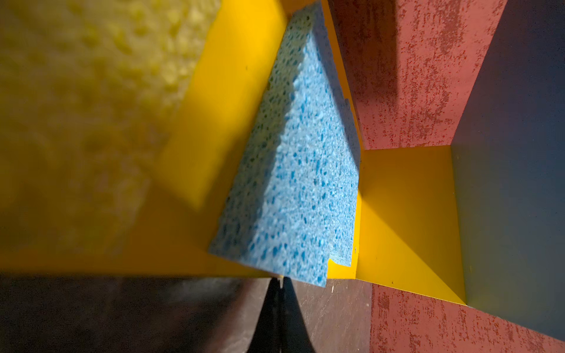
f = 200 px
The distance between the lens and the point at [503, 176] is 157 mm.
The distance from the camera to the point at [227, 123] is 67 mm.
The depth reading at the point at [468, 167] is 228 mm.
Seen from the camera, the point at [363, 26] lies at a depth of 269 mm.
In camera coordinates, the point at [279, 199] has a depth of 71 mm.
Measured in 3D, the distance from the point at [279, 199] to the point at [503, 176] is 197 mm.
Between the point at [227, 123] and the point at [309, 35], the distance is 58 mm.
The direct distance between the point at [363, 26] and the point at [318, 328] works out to 343 mm.
